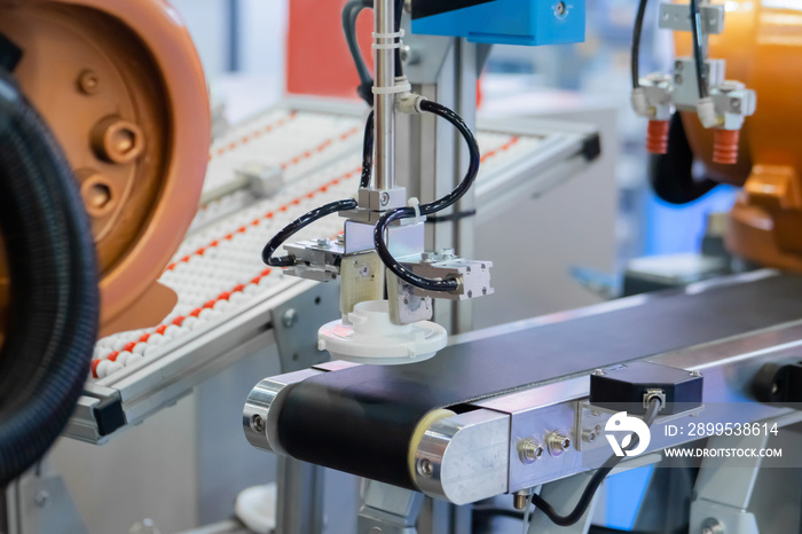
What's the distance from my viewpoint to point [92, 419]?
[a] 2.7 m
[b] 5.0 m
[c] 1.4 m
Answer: [c]
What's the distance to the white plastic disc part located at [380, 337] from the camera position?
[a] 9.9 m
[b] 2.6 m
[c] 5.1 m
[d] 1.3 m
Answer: [d]
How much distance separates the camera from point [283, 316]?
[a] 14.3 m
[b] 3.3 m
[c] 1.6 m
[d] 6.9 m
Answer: [c]
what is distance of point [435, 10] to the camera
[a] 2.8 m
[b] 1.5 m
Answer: [b]
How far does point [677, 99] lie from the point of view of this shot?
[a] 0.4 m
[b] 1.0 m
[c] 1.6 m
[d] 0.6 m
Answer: [c]
